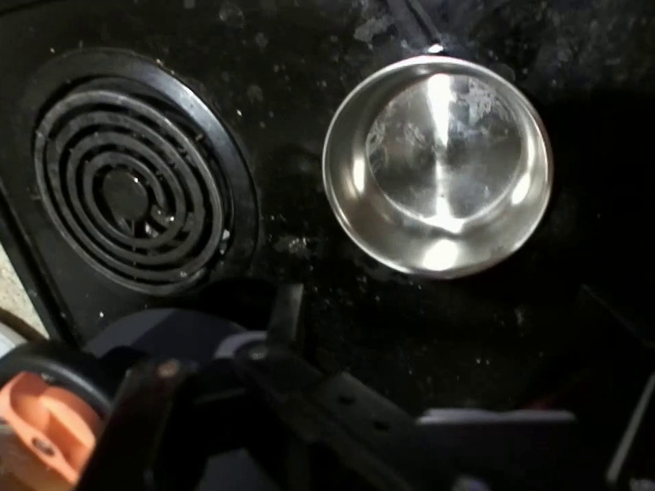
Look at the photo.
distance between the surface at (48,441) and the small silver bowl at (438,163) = 235 millimetres
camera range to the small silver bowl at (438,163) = 281 millimetres
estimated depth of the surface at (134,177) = 341 millimetres
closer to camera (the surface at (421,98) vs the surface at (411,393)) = The surface at (421,98)
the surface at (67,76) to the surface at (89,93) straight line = 22 millimetres
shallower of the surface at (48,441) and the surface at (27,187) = The surface at (48,441)
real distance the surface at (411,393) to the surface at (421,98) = 216 millimetres
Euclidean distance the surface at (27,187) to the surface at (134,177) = 109 millimetres
